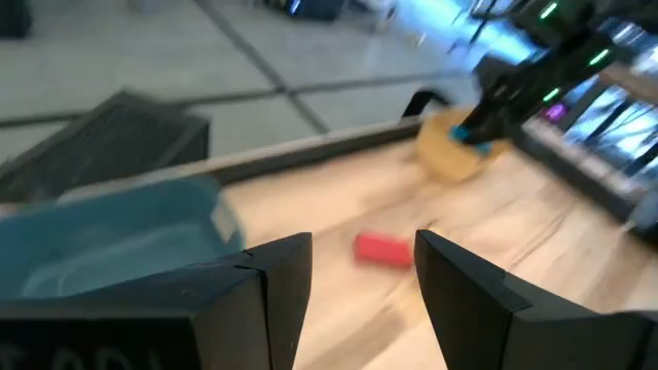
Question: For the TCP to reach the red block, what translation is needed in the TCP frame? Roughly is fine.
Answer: right: 4 centimeters, then down: 12 centimeters, then forward: 21 centimeters

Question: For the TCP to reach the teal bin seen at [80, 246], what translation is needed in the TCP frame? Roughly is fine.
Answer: left: 21 centimeters, then down: 8 centimeters, then forward: 14 centimeters

